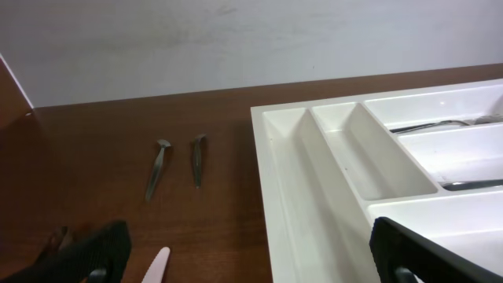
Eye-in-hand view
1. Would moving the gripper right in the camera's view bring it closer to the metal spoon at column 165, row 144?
no
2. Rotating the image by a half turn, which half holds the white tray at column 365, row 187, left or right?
left
